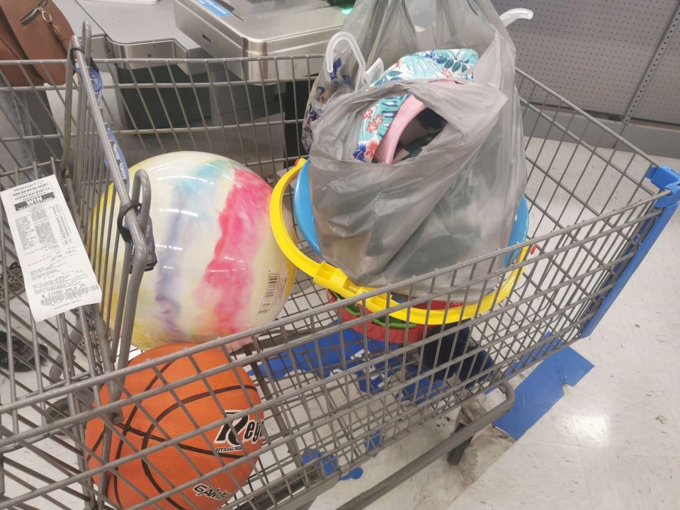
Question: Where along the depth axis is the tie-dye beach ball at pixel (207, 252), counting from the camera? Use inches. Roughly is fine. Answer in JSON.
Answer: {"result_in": 28}

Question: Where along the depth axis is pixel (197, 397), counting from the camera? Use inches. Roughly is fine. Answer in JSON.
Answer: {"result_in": 26}

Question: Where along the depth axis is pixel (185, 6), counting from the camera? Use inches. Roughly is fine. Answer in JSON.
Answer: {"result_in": 41}

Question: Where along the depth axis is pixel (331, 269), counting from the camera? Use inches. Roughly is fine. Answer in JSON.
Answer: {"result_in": 26}

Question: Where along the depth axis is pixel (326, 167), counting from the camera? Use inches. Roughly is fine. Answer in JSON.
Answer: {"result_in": 26}

